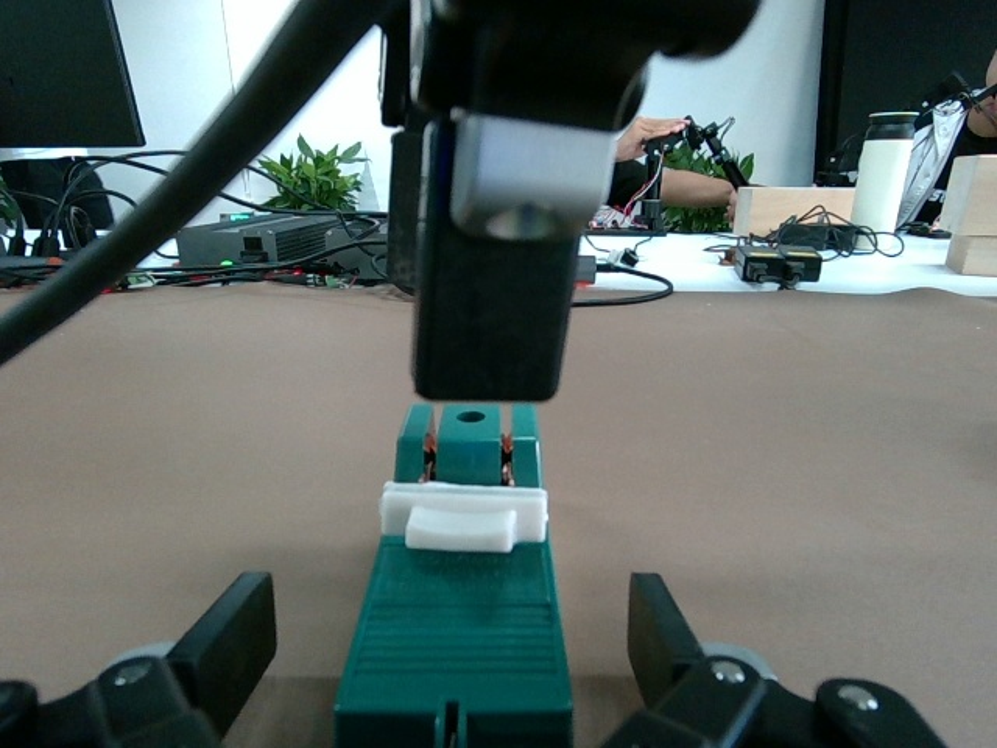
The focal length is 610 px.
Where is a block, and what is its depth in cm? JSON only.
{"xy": [968, 211], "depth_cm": 76.6}
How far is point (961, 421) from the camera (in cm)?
30.3
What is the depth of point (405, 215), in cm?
17.4
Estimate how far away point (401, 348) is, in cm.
42.6
